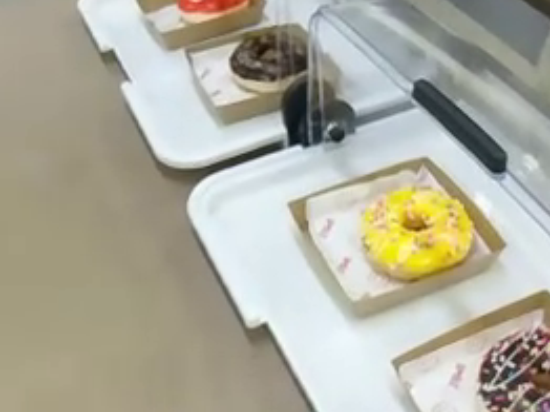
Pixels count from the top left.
depth order the yellow-iced donut at (x=416, y=232) vs the spot at pixel (x=49, y=217) - farther - The spot at pixel (x=49, y=217).
depth at the spot at pixel (x=202, y=5) - 0.95m.
3D distance between the spot at pixel (x=202, y=5) and the yellow-iced donut at (x=416, y=232) - 0.48m.
the spot at pixel (x=80, y=314) / the spot at pixel (x=536, y=146) distance - 0.40m.
farther from camera (the spot at pixel (x=187, y=249) vs the spot at pixel (x=536, y=146)) - The spot at pixel (x=187, y=249).
measured depth of the spot at pixel (x=80, y=314) - 0.64m.
distance from camera to the spot at pixel (x=1, y=261) - 0.70m.
